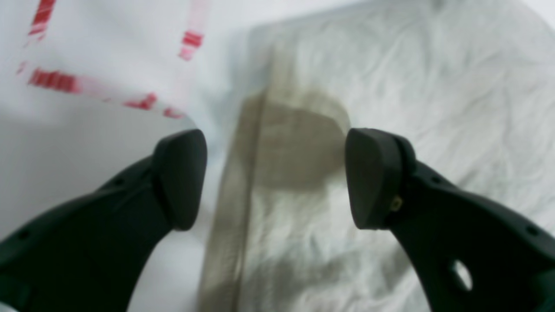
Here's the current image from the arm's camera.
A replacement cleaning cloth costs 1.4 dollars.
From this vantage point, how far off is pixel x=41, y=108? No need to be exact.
5 inches
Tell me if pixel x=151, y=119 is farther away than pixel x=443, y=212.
Yes
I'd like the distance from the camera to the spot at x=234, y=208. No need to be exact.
5 inches
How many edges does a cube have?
A cube has 12 edges.
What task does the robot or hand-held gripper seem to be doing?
It seems to be handling a piece of cloth, perhaps to fold or spread it.
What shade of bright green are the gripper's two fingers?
The gripper's fingers are not green; they are black or dark grey.
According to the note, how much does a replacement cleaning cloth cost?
A replacement cleaning cloth costs 1.4 dollars.
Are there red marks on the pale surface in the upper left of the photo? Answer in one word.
Yes
